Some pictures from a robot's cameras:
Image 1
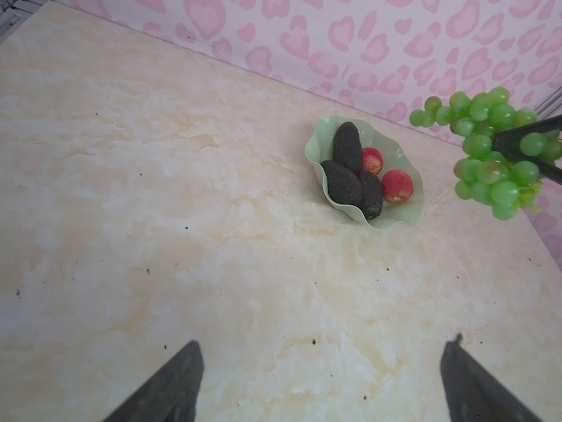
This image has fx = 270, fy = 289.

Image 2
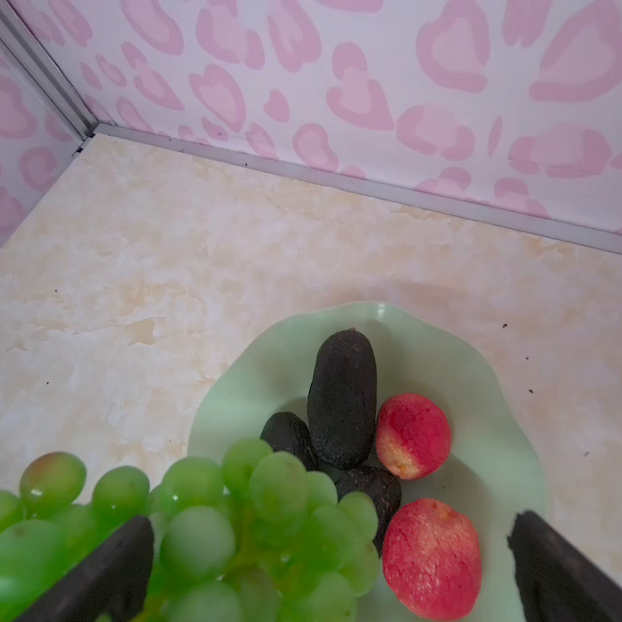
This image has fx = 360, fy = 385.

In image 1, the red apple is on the right.
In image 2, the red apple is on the right.
